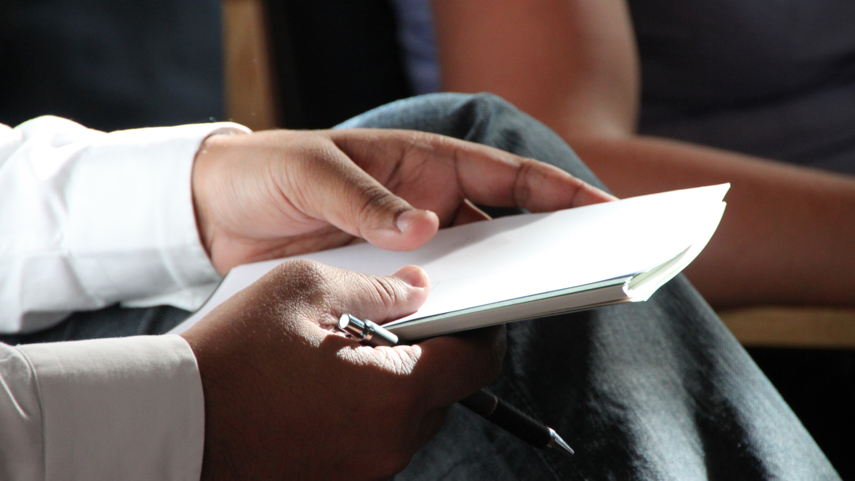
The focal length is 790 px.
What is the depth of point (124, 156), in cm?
38.3
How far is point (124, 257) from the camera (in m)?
0.380
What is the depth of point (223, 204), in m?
0.375
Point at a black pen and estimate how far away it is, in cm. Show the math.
Location: (472, 401)
Edges: (342, 317), (571, 454)
Span in the image = sqrt((571 - 342)^2 + (454 - 317)^2) = 267 px
True span ≈ 9.6 cm
Depth = focal length * true span / span in the image = 790 * 9.6 / 267 = 28.4 cm
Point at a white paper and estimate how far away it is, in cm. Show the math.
Location: (525, 252)
Edges: (174, 329), (717, 218)
Span in the image = sqrt((717 - 174)^2 + (329 - 218)^2) = 554 px
True span ≈ 20.8 cm
Depth = focal length * true span / span in the image = 790 * 20.8 / 554 = 29.7 cm
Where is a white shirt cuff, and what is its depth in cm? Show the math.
Location: (139, 213)
Edges: (120, 299), (156, 128)
Span in the image = sqrt((156 - 120)^2 + (299 - 128)^2) = 175 px
True span ≈ 8.4 cm
Depth = focal length * true span / span in the image = 790 * 8.4 / 175 = 37.9 cm
